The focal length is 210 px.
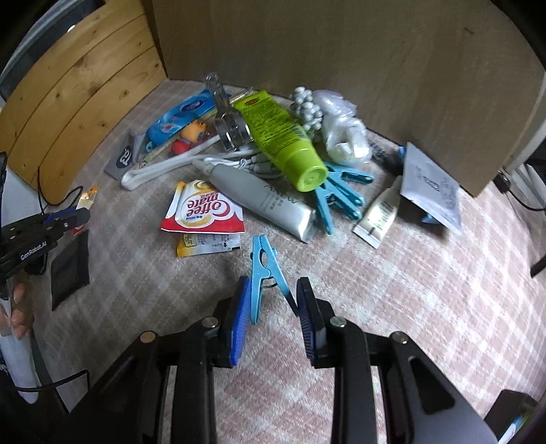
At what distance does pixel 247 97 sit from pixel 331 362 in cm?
24.7

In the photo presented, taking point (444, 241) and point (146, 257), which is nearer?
point (444, 241)

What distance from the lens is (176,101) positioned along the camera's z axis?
26.3 cm

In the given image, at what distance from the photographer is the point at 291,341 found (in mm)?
132

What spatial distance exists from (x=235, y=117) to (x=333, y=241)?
135 millimetres

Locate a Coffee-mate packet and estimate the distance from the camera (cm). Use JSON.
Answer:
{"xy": [205, 212], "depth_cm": 15.5}

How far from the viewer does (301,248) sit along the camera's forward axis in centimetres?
15.6

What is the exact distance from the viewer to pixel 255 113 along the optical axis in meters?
0.188

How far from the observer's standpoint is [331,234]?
15.3 centimetres

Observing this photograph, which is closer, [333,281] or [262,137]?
[333,281]

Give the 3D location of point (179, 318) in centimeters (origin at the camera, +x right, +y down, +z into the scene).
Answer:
(-7.7, 7.4, 14.8)

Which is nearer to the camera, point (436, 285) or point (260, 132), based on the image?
point (436, 285)

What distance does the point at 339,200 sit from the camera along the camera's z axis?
15.8 cm

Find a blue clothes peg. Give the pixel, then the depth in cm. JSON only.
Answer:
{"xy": [264, 270], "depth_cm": 11.6}

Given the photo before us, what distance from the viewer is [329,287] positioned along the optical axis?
14.3 cm

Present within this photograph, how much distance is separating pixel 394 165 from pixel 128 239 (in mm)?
276

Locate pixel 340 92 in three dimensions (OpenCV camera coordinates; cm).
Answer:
(6.9, -13.9, 17.7)

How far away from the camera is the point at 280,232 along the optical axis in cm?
16.3

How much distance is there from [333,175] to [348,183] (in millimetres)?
18
